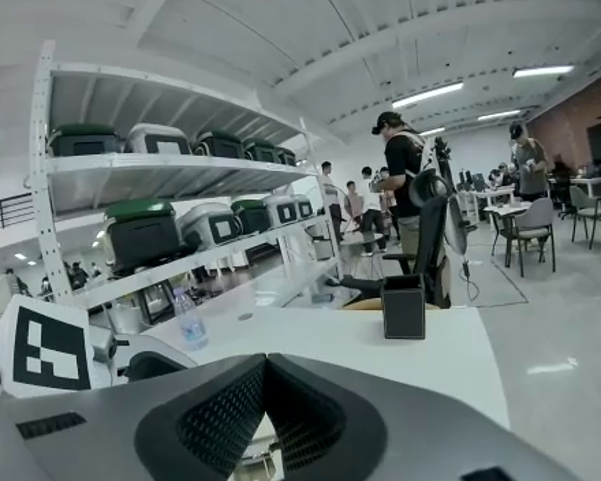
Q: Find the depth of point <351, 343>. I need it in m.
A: Approx. 0.44 m
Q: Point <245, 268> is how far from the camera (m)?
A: Approx. 4.09 m
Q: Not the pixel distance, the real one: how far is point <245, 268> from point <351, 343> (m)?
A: Approx. 3.87 m
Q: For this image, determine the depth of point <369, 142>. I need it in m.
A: Approx. 4.41 m
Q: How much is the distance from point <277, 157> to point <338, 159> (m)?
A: Approx. 3.59 m
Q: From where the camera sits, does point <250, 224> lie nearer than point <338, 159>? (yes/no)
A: Yes
